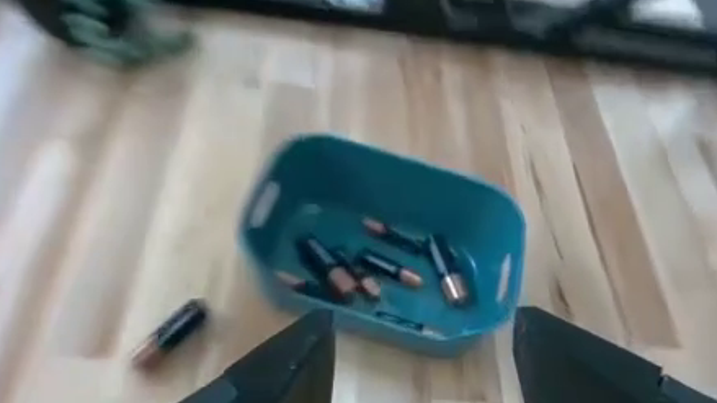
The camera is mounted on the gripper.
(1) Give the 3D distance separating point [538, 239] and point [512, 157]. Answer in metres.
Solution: 0.081 metres
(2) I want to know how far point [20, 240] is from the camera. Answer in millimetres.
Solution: 328 millimetres
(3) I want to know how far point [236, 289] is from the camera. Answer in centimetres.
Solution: 32.7 centimetres
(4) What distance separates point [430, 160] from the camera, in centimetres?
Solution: 41.7 centimetres
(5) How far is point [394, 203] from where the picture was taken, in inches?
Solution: 14.0 inches
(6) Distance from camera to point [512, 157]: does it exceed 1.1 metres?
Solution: No
